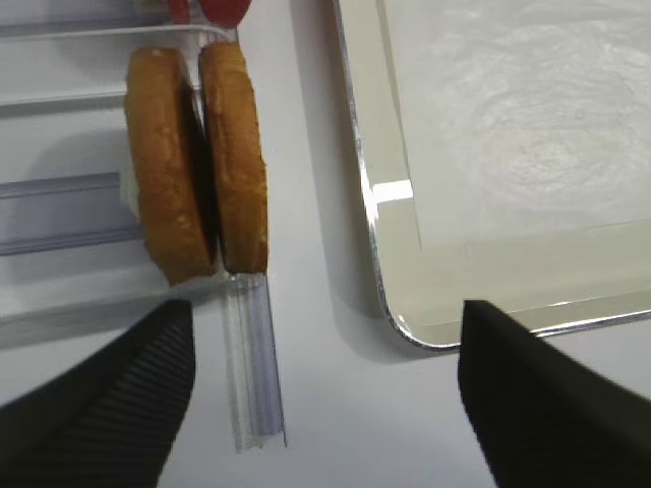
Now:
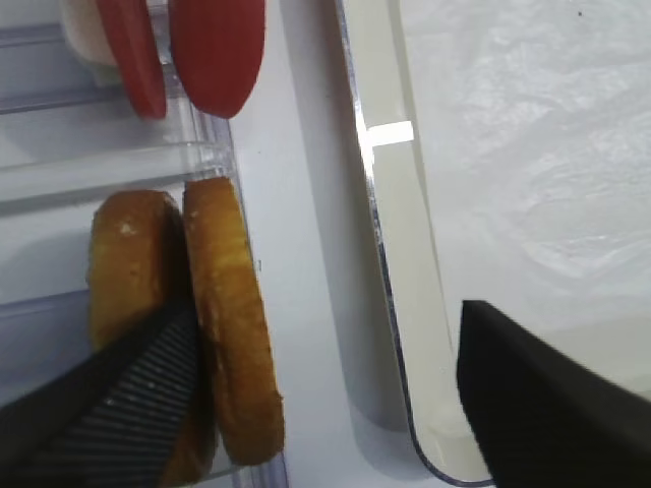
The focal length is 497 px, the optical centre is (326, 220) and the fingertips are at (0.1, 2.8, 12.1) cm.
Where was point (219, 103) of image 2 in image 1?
[227, 12]
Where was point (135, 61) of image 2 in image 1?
out of view
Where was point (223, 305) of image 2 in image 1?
[225, 89]
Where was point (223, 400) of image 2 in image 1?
[221, 160]
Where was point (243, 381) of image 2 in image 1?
[237, 143]
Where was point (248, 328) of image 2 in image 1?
[242, 105]
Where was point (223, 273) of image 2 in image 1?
[226, 72]
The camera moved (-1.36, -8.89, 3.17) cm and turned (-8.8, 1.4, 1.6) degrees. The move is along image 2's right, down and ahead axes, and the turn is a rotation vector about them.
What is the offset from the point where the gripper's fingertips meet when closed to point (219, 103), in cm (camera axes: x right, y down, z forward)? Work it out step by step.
Match in image 1: (227, 12)
Lens distortion: small
Without the rotation = (227, 12) rotated by (8.8, -1.4, -1.6) degrees = (198, -83)
Shift in y = -83 - 103 = -186 px
Pixels from centre = -83 - 220 = -303 px
Depth = (focal length * move down - pixels from centre * move ahead) / shift = (497 * (-8.89) - (-303) * 3.17) / (-186) = (-4418.33 - (-960.51)) / (-186) = -3457.82 / (-186) = 18.6 cm
Right of the camera = (x - centre x) * depth / focal length = (219 - 326) * 18.6 / 497 = -4.0 cm
Down from the camera = (y - centre y) * depth / focal length = (103 - 220) * 18.6 / 497 = -4.4 cm
From the fingertips = (right, down, depth) - fingertips = (-4.0, -4.4, 18.6) - (0.1, 2.8, 12.1) = (-4.1, -7.2, 6.5) cm
Between the fingers? no
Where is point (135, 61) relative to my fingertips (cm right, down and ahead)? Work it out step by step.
Match in image 1: out of view, so can't triangulate
Estimated depth ~ 15.8 cm
Right of the camera = (x - centre x) * depth / focal length = (135 - 326) * 15.8 / 497 = -6.1 cm
Down from the camera = (y - centre y) * depth / focal length = (61 - 220) * 15.8 / 497 = -5.1 cm
From the fingertips = (right, down, depth) - fingertips = (-6.1, -5.1, 15.8) - (0.1, 2.8, 12.1) = (-6.2, -7.9, 3.7) cm
Between the fingers? no
